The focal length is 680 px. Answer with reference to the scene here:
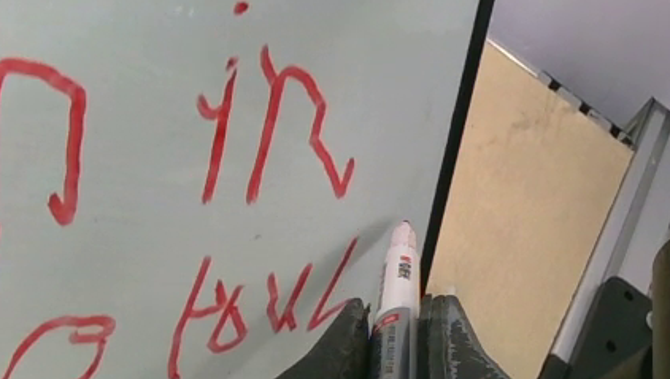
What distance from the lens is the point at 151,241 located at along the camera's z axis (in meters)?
0.186

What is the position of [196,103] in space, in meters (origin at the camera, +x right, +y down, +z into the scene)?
(-0.032, -0.021, 0.172)

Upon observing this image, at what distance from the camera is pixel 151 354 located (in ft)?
0.677

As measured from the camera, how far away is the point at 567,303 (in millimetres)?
370

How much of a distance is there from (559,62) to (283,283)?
1.278ft

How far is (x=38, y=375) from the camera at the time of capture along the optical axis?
190mm

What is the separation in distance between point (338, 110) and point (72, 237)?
0.075 metres

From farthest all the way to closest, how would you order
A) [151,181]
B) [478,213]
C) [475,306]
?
[478,213] → [475,306] → [151,181]

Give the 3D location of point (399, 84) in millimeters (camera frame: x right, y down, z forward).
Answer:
(20, -31, 201)

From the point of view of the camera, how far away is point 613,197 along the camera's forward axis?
437 mm

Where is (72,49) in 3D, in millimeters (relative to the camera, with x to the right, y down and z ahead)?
(-53, -29, 151)

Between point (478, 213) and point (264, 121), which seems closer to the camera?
point (264, 121)

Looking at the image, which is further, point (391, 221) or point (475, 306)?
point (475, 306)

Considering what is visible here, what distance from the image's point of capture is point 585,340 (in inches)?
13.57

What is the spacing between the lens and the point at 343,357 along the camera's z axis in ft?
0.337

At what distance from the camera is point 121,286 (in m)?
0.188

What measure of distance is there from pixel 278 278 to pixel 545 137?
0.944 feet

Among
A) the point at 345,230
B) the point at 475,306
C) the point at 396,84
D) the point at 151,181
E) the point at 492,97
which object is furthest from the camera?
the point at 492,97

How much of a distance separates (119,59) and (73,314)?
0.069 meters

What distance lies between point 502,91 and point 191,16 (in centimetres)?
33.9

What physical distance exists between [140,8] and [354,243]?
105 millimetres

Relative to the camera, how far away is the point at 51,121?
0.156 meters

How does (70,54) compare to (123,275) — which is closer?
(70,54)
